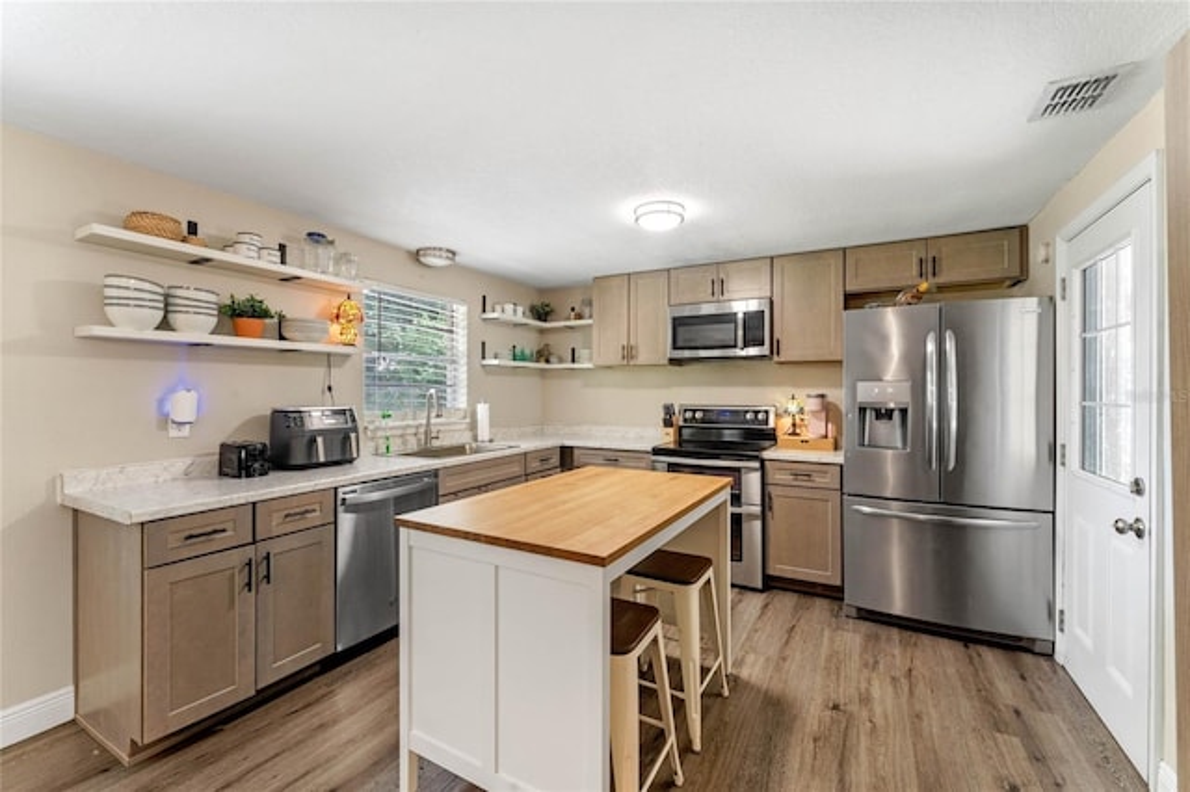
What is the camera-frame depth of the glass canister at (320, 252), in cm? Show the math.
Edge pixels: (319, 231), (319, 272)
Physical span parallel to the image plane ≈ 23.1 cm
Apparent span = 272 − 231 = 41 px
Focal length ≈ 530 px
Distance = focal length × physical span ÷ apparent span = 530 × 23.1 ÷ 41 = 298.6 cm
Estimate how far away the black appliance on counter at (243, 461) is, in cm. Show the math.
Edge pixels: (217, 461), (269, 461)
Physical span parallel to the image plane ≈ 24.6 cm
Apparent span = 269 − 217 = 52 px
Distance = focal length × physical span ÷ apparent span = 530 × 24.6 ÷ 52 = 250.7 cm
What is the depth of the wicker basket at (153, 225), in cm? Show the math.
Edge pixels: (124, 218), (184, 230)
Physical span parallel to the image plane ≈ 26.5 cm
Apparent span = √((184 − 124)² + (230 − 218)²) = 61 px
Distance = focal length × physical span ÷ apparent span = 530 × 26.5 ÷ 61 = 230.2 cm
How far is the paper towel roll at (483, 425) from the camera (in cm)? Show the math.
Edge pixels: (482, 402), (483, 442)
Physical span parallel to the image plane ≈ 32.0 cm
Apparent span = √((483 − 482)² + (442 − 402)²) = 40 px
Distance = focal length × physical span ÷ apparent span = 530 × 32.0 ÷ 40 = 424.0 cm
